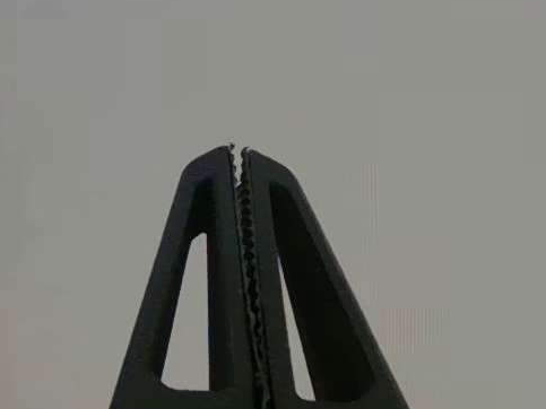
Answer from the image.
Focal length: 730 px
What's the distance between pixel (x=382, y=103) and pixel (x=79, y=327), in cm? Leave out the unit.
18.3
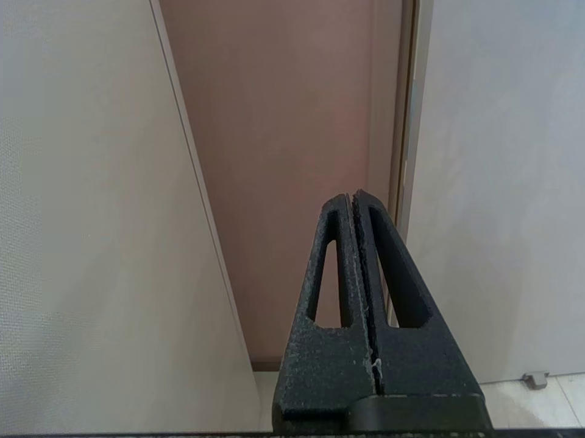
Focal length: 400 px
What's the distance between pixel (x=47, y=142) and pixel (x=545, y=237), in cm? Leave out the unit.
65.9
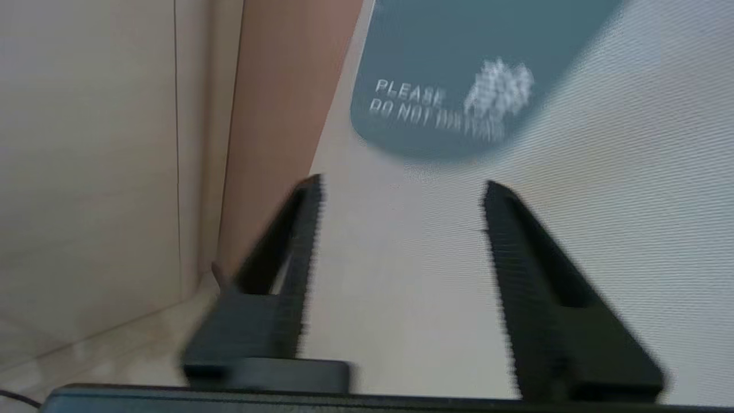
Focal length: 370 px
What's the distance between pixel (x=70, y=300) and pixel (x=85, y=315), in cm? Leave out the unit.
7.6
